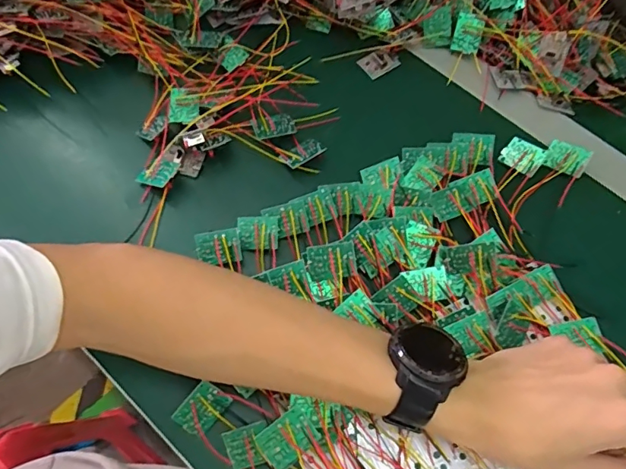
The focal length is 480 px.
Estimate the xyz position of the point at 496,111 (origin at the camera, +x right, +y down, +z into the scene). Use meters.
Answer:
(0.173, -0.116, 0.456)

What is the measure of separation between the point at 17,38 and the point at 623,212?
21.45 inches

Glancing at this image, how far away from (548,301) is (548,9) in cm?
29.0

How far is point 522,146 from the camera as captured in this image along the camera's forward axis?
429mm

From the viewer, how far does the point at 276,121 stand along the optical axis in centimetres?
43.2

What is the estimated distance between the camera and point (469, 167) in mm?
421

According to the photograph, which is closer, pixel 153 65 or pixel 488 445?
pixel 488 445

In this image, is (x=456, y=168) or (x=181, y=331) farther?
(x=456, y=168)

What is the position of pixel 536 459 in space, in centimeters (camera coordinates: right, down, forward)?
(13.3, 13.4, 28.9)

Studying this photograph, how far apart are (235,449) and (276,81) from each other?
305 millimetres

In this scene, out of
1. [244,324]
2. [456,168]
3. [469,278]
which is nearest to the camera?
[244,324]

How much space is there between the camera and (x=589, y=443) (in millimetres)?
281

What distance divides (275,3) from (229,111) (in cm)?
13.2

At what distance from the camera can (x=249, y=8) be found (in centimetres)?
48.0

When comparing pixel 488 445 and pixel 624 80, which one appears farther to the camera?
pixel 624 80

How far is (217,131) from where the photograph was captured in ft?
1.369

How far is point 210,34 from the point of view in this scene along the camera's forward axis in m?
0.456

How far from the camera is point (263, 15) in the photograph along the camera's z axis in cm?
47.9

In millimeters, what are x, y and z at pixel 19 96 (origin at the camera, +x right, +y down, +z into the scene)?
(-268, -126, 443)

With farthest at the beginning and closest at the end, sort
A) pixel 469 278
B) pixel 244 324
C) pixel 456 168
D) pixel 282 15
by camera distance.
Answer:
pixel 282 15
pixel 456 168
pixel 469 278
pixel 244 324

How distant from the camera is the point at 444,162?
1.366 feet

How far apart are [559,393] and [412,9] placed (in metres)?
0.381

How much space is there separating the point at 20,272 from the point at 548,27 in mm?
485
